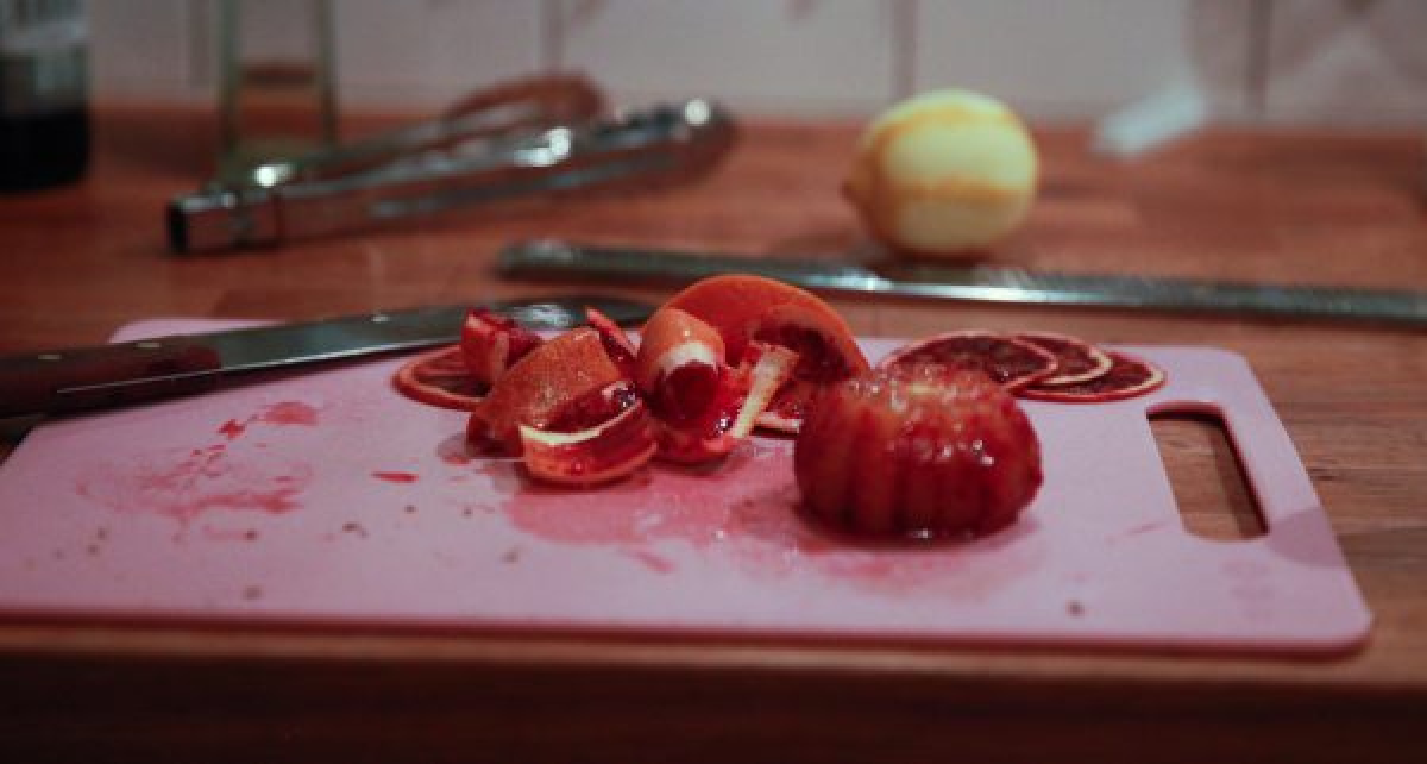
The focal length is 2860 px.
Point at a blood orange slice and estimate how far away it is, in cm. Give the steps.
Location: (978, 355)
Edge pixels: (888, 355), (1054, 362)
Size in the image = sqrt((1054 - 888)^2 + (362 - 355)^2) = 166 px
Physical size ≈ 5.2 cm
Distance from the camera = focal length * physical size / size in the image = 2860 * 5.2 / 166 = 89.6 cm
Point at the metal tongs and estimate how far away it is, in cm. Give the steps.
Location: (455, 167)
Edge pixels: (170, 220), (726, 115)
Size in the image = sqrt((726 - 170)^2 + (220 - 115)^2) = 566 px
Physical size ≈ 22.3 cm
Distance from the camera = focal length * physical size / size in the image = 2860 * 22.3 / 566 = 112.7 cm
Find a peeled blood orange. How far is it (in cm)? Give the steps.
Location: (916, 455)
Edge pixels: (795, 455), (1038, 453)
Size in the image = sqrt((1038 - 795)^2 + (455 - 453)^2) = 243 px
Physical size ≈ 6.4 cm
Distance from the camera = focal length * physical size / size in the image = 2860 * 6.4 / 243 = 75.3 cm
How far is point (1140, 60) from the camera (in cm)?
127.8
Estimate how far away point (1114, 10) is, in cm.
126.7
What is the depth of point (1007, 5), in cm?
126.7
